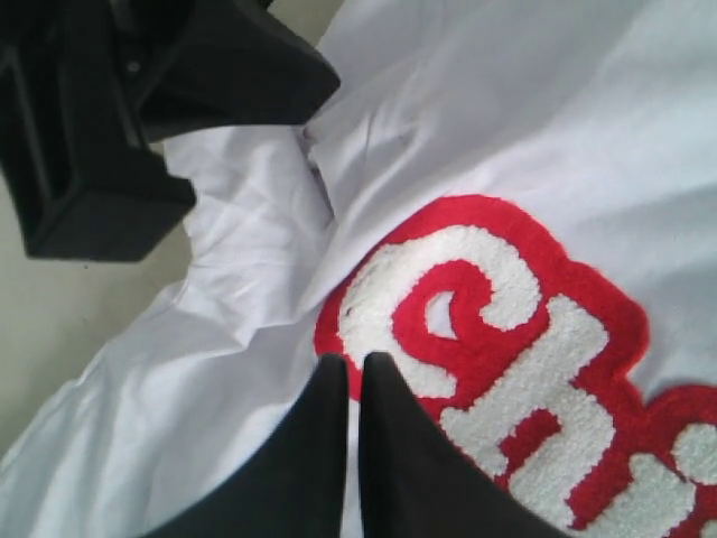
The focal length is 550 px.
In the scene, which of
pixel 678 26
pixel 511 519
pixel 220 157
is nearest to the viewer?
pixel 511 519

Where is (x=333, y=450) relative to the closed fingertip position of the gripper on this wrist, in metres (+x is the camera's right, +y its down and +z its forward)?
(-0.003, -0.003, -0.041)

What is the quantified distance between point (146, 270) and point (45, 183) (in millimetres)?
165

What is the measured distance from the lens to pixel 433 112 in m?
0.180

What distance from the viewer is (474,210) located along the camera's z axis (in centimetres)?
18.3

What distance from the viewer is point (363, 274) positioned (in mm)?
185

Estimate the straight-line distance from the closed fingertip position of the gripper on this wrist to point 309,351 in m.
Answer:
0.085

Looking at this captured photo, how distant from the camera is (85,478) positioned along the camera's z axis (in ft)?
0.814

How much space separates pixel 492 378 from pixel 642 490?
0.177 feet

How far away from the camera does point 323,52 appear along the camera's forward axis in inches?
8.16

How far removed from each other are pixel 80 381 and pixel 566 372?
210 millimetres

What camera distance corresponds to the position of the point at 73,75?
0.096m

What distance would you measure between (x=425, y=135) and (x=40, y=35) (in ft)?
0.365

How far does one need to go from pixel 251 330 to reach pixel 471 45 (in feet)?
0.426

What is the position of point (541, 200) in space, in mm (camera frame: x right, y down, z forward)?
(61, -15, 184)

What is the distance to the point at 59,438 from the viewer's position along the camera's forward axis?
0.256 meters

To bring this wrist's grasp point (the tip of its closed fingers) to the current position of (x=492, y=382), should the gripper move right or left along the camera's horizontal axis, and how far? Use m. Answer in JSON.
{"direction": "right", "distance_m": 0.047}

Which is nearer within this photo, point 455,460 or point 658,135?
point 455,460

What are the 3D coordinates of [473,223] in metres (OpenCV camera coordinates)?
(0.039, -0.007, 0.183)

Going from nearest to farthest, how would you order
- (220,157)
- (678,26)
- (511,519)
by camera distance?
(511,519) → (678,26) → (220,157)

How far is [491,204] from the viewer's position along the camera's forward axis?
0.603 feet

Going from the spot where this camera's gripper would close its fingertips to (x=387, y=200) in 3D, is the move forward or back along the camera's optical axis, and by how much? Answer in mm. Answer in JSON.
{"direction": "forward", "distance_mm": 55}

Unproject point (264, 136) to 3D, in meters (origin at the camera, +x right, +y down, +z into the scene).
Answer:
(-0.033, -0.040, 0.201)

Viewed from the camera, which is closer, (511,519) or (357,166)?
(511,519)

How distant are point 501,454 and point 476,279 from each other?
0.193 ft

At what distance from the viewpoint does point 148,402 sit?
0.766 feet
